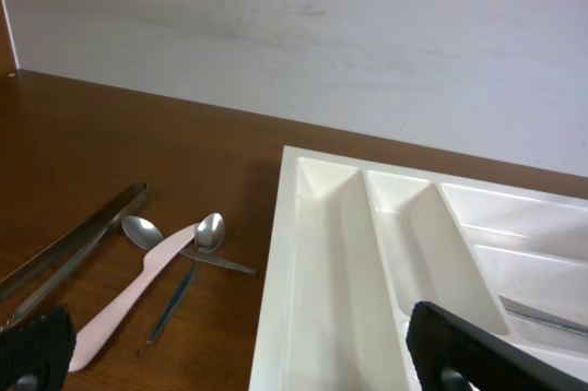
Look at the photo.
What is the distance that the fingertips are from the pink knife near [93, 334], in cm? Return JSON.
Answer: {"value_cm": 19.8}
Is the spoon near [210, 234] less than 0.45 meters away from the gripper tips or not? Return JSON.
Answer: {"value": true}
